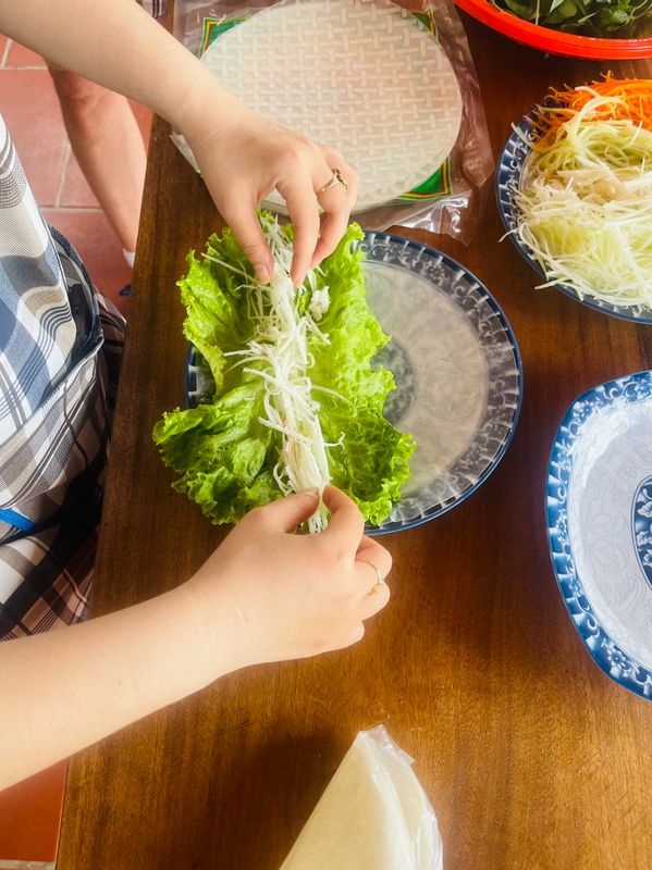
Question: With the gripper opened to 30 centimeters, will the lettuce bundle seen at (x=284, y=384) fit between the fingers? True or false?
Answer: true

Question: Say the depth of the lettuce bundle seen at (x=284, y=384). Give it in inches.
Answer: That's 24.9 inches.

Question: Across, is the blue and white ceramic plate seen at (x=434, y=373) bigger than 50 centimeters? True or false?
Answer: false

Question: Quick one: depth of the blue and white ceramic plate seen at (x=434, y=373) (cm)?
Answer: Roughly 69.1 centimeters from the viewpoint.

